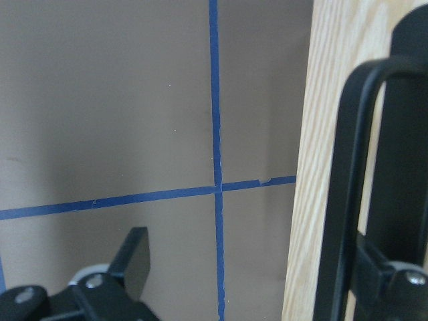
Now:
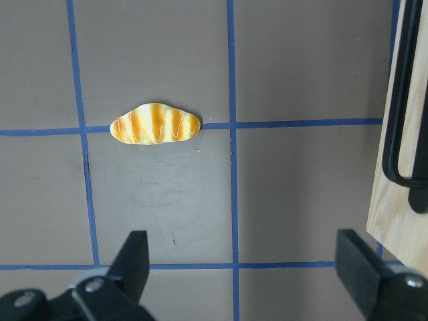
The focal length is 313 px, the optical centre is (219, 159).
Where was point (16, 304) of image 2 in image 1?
on the gripper
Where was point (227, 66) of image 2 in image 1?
out of view
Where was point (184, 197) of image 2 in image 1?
out of view
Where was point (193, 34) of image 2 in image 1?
out of view
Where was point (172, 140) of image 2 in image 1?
out of view
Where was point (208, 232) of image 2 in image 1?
out of view
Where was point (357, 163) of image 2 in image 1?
[185, 245]
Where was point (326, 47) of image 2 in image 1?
[125, 96]
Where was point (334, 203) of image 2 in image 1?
[161, 300]
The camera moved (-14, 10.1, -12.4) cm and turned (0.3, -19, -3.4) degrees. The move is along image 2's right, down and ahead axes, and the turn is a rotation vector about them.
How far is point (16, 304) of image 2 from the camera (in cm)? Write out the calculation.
Match in image 1: it moves with the camera, so can't triangulate
Depth by eye ≈ 8.9 cm
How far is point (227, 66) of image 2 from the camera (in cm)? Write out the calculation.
Match in image 1: out of view, so can't triangulate
Depth by eye ≈ 47.3 cm
